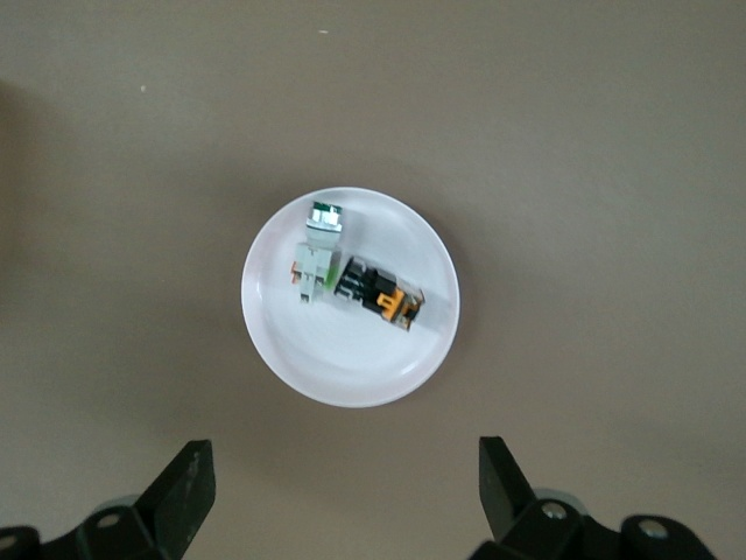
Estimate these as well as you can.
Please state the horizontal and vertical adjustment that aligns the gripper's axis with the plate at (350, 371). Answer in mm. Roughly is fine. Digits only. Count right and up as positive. (-9, -47)
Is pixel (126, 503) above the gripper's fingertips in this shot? no
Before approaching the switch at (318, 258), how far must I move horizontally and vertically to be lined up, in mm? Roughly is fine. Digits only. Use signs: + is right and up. (-32, 56)
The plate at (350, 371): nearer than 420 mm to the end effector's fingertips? yes
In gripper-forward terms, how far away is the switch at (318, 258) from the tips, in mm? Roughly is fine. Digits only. 195
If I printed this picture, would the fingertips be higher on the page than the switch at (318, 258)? no
